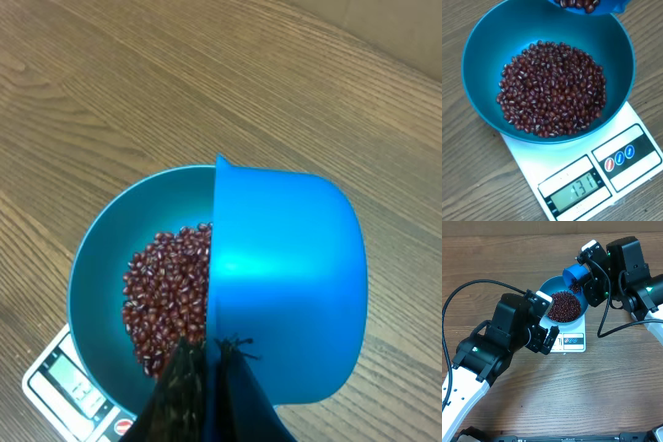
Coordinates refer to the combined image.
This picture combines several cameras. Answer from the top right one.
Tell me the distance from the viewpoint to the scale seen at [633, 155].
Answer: 310 millimetres from the camera.
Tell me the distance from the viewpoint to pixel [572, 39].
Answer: 329 millimetres from the camera.
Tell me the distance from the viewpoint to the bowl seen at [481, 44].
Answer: 289 millimetres from the camera.
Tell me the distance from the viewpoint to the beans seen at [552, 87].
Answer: 303 millimetres from the camera.
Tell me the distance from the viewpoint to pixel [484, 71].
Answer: 301 millimetres from the camera.
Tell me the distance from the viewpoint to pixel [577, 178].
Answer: 303 millimetres from the camera.
